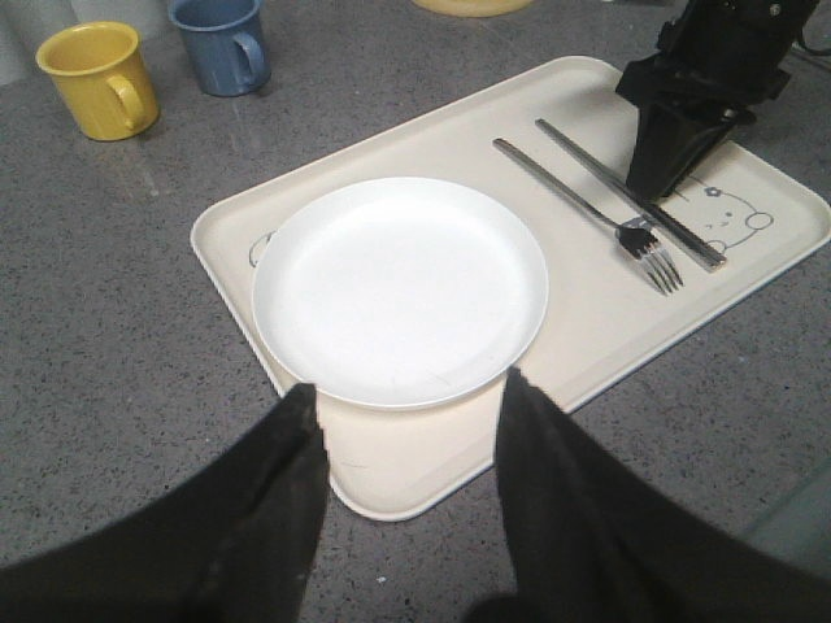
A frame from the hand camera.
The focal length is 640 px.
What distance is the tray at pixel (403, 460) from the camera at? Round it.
13in
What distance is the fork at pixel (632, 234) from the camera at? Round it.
16in
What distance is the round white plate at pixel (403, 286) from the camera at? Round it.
16in
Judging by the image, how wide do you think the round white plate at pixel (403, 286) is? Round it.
7in
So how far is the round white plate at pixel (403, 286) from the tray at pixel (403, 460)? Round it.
5in
